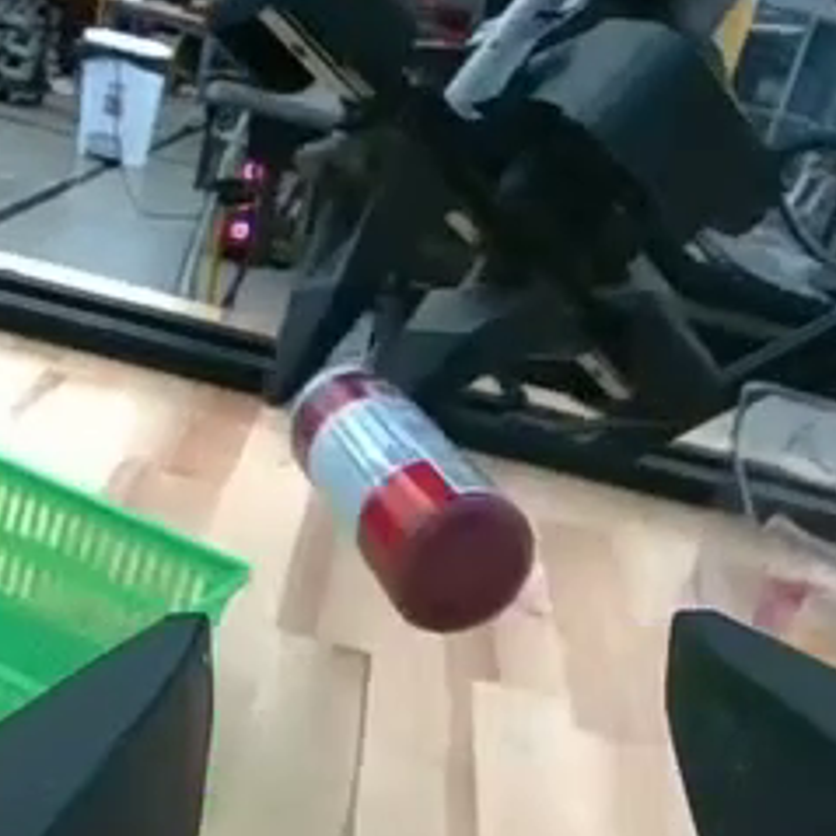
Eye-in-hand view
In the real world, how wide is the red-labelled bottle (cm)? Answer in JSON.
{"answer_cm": 3.3}
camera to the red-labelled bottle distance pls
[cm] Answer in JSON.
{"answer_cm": 24.6}
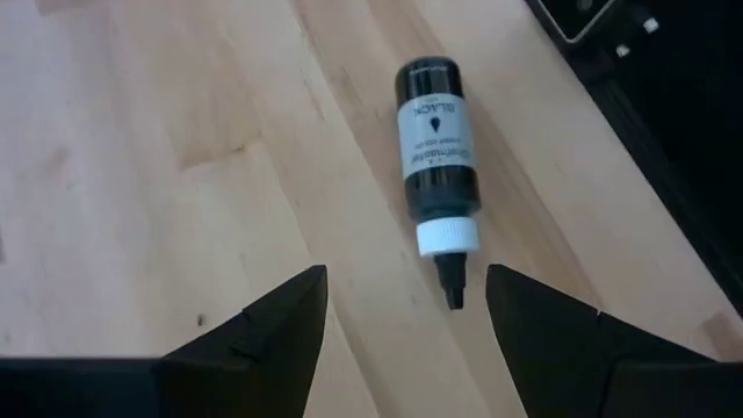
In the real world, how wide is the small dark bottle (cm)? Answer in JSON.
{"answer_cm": 3.2}
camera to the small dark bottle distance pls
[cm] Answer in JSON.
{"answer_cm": 17.1}
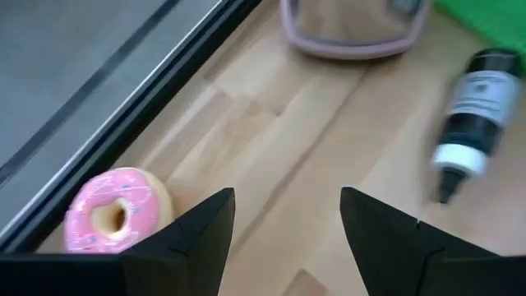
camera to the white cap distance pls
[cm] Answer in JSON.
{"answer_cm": 17.3}
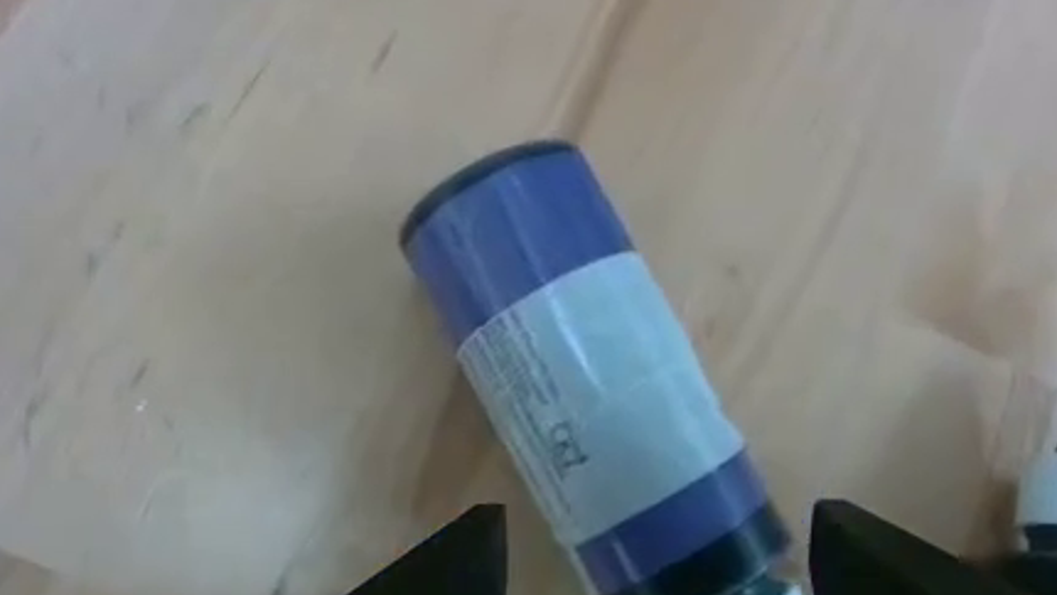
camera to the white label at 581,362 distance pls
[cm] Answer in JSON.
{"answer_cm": 12.0}
